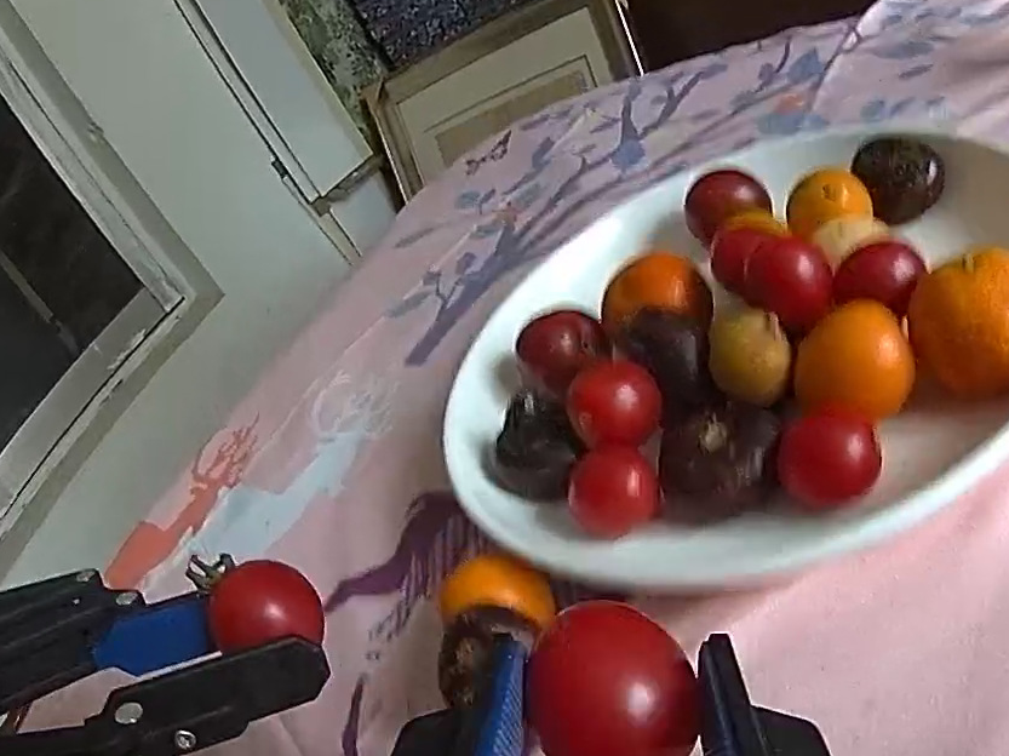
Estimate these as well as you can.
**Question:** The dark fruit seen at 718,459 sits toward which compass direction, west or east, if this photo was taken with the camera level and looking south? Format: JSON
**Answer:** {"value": "west"}

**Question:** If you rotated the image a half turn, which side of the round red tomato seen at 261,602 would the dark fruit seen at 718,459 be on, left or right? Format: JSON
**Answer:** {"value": "left"}

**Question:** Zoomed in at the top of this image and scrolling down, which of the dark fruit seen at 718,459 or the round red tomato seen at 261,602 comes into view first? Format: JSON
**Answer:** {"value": "the dark fruit"}

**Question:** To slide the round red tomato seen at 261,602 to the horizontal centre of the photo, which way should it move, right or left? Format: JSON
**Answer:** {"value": "right"}

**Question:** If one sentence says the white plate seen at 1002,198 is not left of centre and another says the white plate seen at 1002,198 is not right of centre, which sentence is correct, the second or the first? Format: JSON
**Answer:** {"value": "the first"}

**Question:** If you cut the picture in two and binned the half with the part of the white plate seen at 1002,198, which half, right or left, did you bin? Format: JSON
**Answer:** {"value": "right"}

